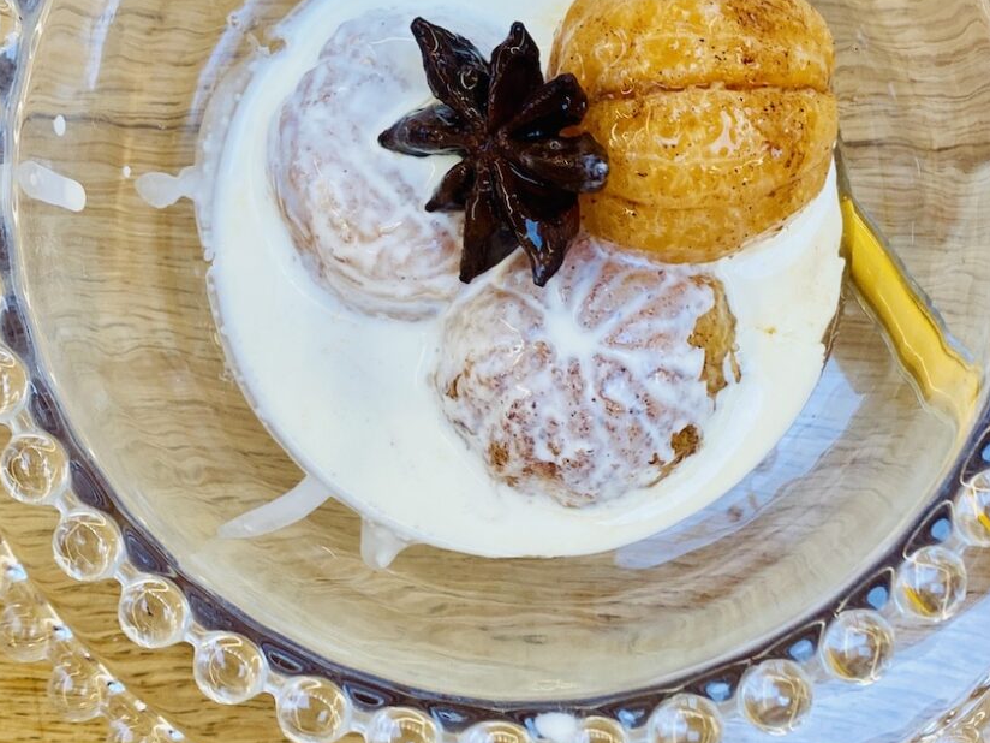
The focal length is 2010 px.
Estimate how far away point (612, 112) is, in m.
0.228
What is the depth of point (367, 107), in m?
0.246
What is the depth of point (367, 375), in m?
0.260
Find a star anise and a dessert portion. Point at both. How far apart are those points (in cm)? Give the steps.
Star anise: pixel (504, 147), depth ≈ 23.4 cm
Dessert portion: pixel (531, 233), depth ≈ 23.4 cm
Gap in the image plane ≈ 1.1 cm
Depth gap = 23.4 − 23.4 = 0.0 cm
Distance = √(gap in the image plane² + depth gap²) = √(1.1² + 0.0²) = 1.1 cm
